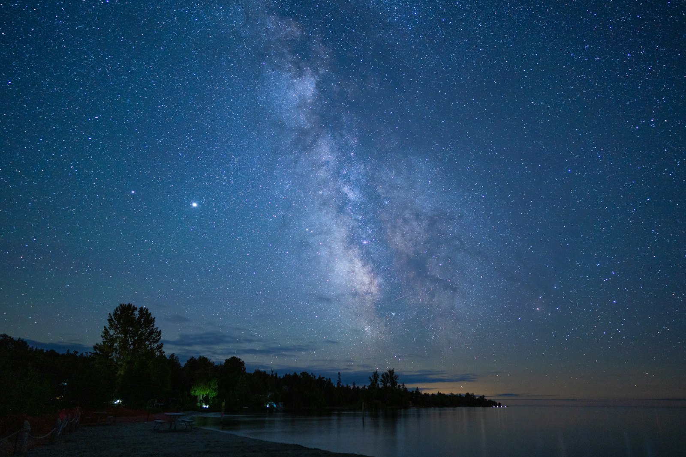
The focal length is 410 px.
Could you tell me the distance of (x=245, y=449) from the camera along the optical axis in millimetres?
24641

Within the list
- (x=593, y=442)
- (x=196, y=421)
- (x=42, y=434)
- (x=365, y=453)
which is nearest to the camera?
(x=42, y=434)

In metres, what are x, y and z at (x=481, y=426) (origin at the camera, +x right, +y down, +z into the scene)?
(25.18, 36.15, 74.81)

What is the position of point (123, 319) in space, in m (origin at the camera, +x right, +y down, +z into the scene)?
(-41.48, 17.27, 77.69)

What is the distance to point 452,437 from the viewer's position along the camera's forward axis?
2016 inches

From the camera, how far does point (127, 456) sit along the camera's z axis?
2017cm

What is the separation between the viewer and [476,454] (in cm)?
3469

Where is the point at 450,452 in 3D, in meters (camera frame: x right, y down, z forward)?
(9.27, 19.28, 35.31)

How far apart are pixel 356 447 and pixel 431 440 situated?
14.3 meters

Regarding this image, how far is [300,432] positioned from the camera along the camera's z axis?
47.2 m

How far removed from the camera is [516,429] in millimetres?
66938

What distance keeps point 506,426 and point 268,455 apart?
67.7m

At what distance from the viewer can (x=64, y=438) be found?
2756 centimetres

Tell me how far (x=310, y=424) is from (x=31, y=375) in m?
40.4

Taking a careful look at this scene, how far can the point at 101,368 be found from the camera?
68.6 m

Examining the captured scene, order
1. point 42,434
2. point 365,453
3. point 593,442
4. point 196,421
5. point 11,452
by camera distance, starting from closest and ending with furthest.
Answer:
1. point 11,452
2. point 42,434
3. point 365,453
4. point 593,442
5. point 196,421

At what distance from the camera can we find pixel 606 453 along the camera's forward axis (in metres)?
36.2

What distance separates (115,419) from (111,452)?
90.8ft

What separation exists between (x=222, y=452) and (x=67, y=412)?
18.6 m

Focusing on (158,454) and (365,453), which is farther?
(365,453)

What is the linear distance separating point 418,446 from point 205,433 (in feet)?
64.6

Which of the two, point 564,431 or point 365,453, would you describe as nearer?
point 365,453
